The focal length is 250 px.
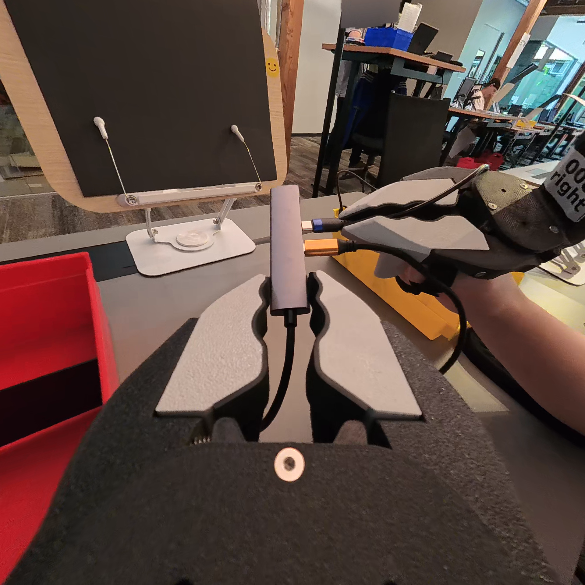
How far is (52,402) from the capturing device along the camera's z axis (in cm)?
22.2

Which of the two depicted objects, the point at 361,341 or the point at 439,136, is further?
the point at 439,136

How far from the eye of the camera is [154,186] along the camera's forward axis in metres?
0.341

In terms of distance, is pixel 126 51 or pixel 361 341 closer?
pixel 361 341

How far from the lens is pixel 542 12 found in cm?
455.9

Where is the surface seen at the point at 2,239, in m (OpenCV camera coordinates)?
(-1.841, -0.335, 1.557)

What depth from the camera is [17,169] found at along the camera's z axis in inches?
91.44

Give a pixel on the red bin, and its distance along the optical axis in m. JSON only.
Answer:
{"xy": [47, 316], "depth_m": 0.302}

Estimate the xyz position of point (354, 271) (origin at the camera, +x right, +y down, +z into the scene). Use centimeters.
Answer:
(12.4, -4.2, 49.1)

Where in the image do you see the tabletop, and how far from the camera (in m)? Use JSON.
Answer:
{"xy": [177, 297], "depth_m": 0.394}

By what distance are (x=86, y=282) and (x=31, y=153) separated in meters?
3.674

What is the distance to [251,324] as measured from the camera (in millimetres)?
91

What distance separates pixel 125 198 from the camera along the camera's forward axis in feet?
1.043

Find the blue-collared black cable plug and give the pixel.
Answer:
[326,225]

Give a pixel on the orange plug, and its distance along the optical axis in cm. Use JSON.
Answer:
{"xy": [319, 247], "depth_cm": 15.2}

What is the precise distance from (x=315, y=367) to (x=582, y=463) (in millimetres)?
426

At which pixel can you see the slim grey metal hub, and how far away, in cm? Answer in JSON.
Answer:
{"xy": [286, 250], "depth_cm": 15.0}

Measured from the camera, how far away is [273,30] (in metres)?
3.603

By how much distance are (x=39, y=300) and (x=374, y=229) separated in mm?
375

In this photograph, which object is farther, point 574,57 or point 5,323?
point 574,57

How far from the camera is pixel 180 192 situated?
0.348 m

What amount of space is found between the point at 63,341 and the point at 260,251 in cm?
34.3
